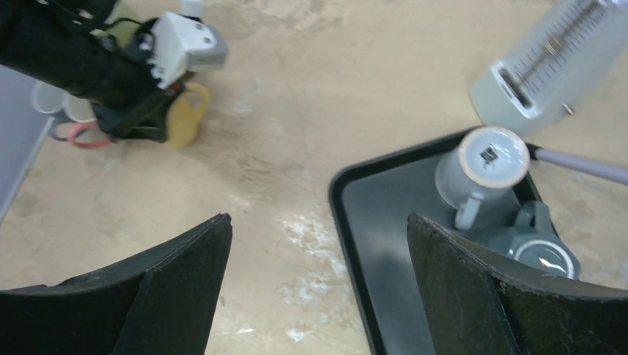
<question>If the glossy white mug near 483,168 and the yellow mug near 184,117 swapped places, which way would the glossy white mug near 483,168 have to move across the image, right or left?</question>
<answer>Left.</answer>
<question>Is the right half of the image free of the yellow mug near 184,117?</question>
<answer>Yes.</answer>
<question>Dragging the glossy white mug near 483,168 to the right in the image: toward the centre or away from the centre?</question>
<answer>Away from the centre.</answer>
